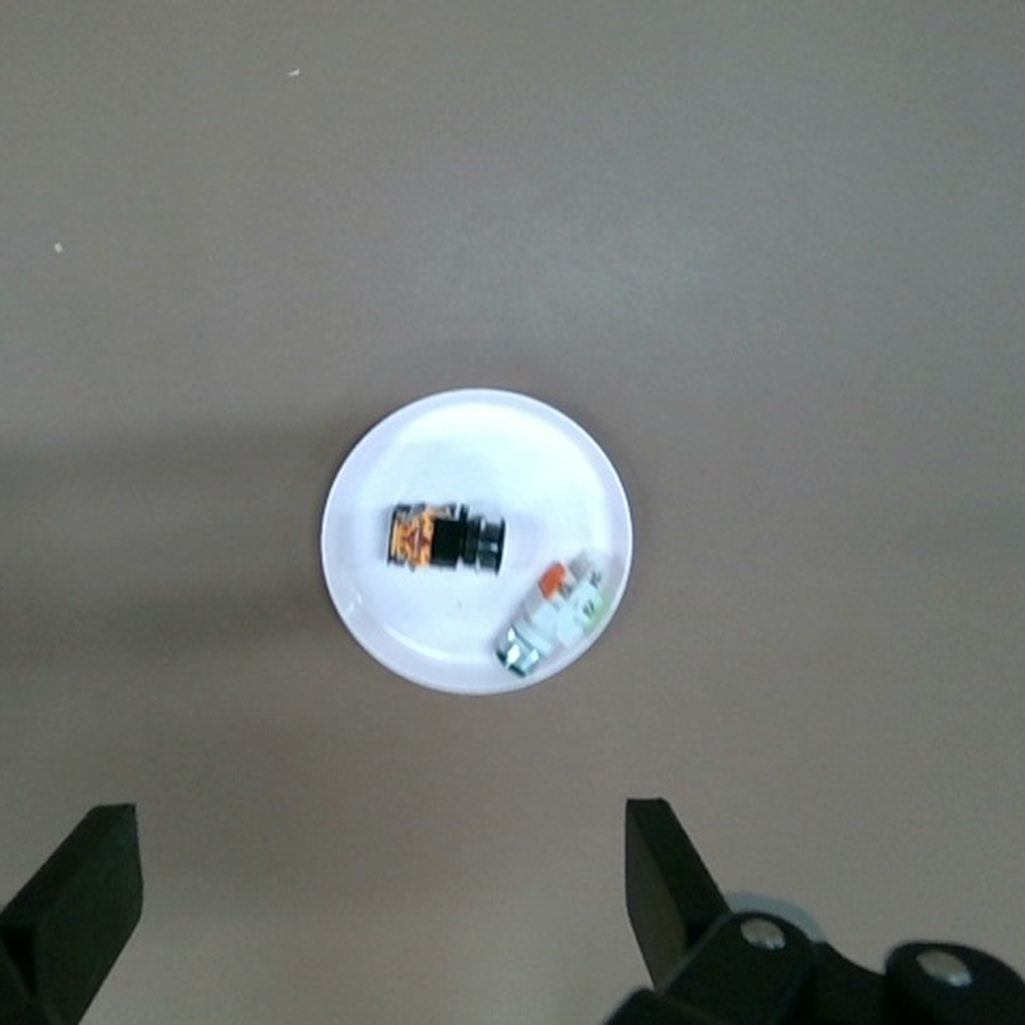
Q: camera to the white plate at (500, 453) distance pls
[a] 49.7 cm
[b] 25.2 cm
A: a
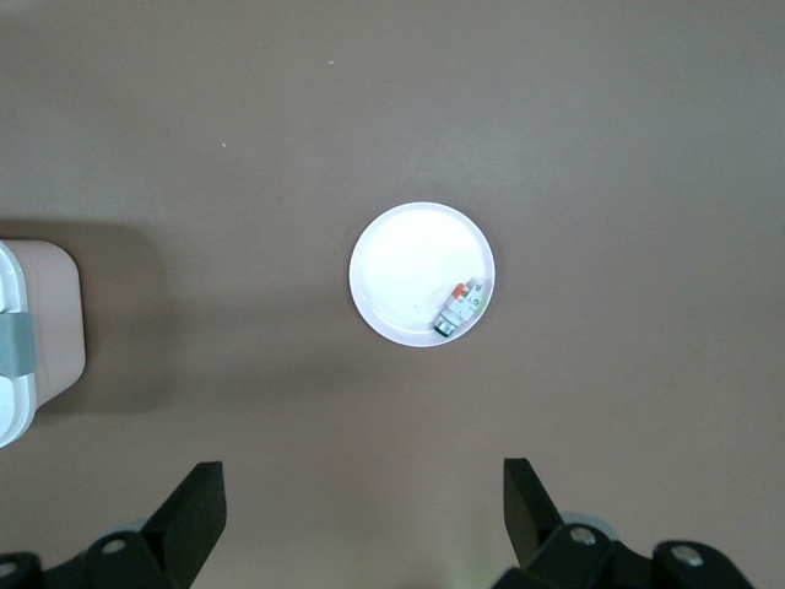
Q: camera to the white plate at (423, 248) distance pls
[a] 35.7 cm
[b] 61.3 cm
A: b
